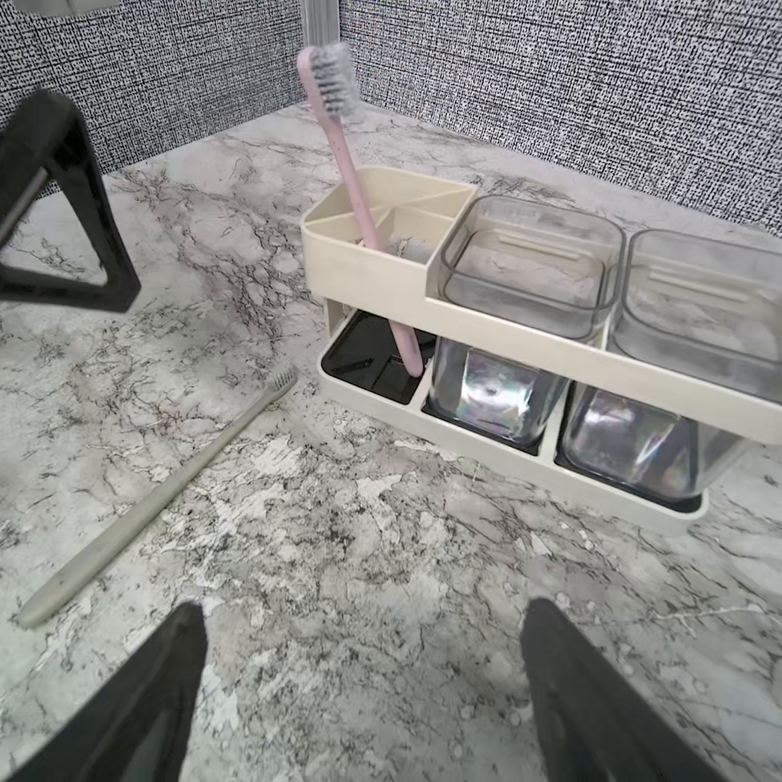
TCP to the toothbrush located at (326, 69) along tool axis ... 119 mm
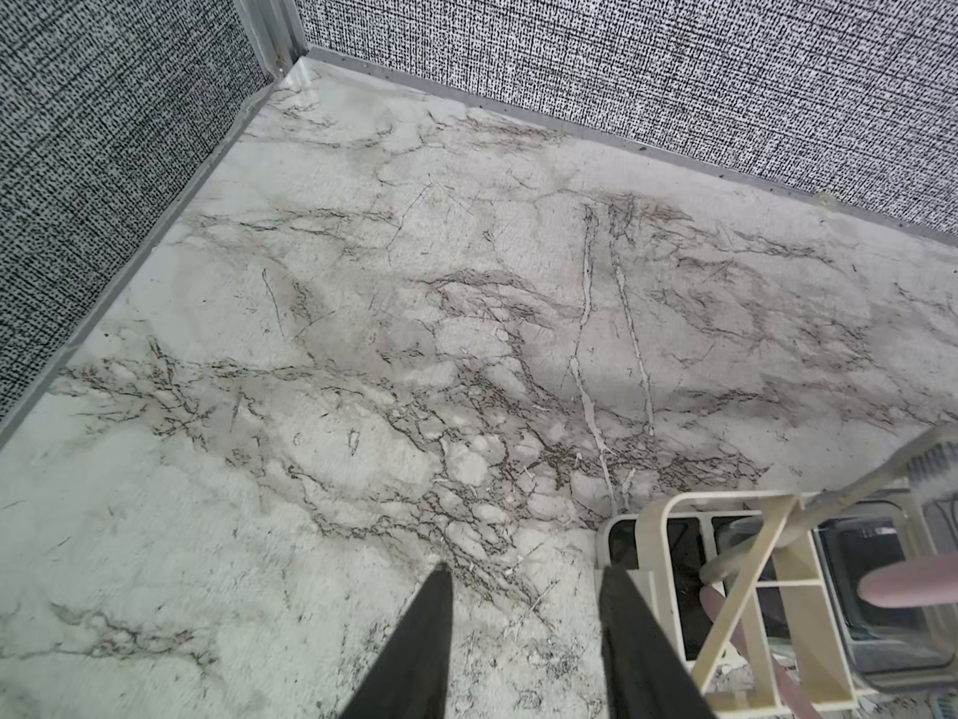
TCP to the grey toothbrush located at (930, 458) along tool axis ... 47 mm
